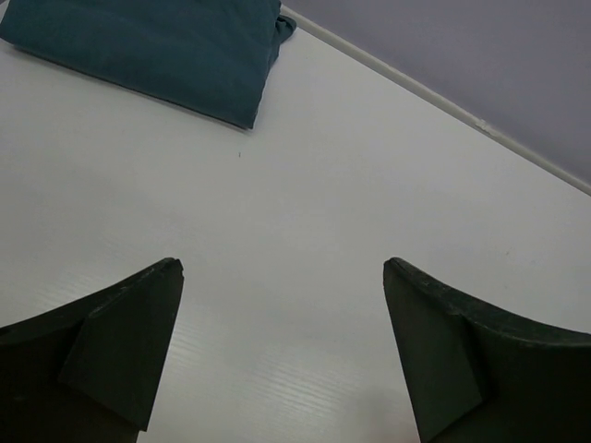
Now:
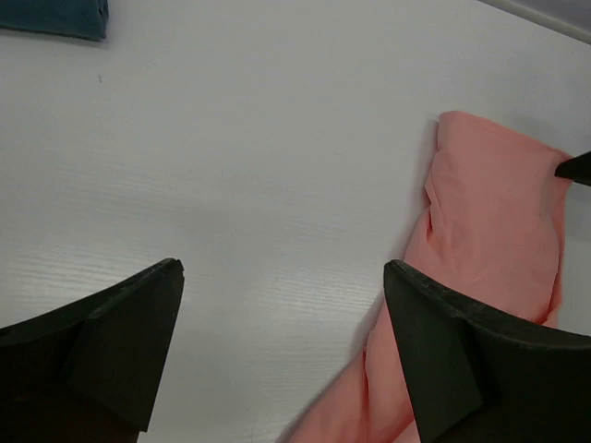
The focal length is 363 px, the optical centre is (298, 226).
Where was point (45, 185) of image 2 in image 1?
[183, 218]
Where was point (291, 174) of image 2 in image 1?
[361, 259]
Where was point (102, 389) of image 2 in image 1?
on the gripper
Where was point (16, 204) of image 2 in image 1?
[160, 227]
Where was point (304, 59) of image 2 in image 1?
[386, 175]
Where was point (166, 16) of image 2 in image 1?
[294, 123]
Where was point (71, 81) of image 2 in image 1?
[220, 152]
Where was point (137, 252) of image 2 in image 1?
[233, 287]
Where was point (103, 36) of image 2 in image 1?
[251, 127]
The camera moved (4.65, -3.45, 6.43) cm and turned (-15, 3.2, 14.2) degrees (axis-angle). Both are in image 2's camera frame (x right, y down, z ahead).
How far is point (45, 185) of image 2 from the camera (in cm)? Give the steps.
Same point in image 1: (183, 218)
Lens distortion: small
Corrected for the turn = (183, 218) rotated by (15, -3.2, -14.2) degrees = (146, 153)
Shift in x = 146 − 45 = 101 px
Pixels from centre = 146 − 298 = -152 px
Depth = (focal length × move right − pixels from centre × move ahead) / shift = (363 × 4.65 − (-152) × 6.43) / 101 = (1687.95 − (-977.36)) / 101 = 2665.31 / 101 = 26.4 cm
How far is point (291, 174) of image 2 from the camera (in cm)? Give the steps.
Same point in image 1: (361, 259)
Lens distortion: small
Corrected for the turn = (361, 259) rotated by (15, -3.2, -14.2) degrees = (336, 150)
Shift in x = 336 − 291 = 45 px
Pixels from centre = 336 − 298 = 38 px
Depth = (focal length × move right − pixels from centre × move ahead) / shift = (363 × 4.65 − 38 × 6.43) / 45 = (1687.95 − 244.34) / 45 = 1443.61 / 45 = 32.1 cm
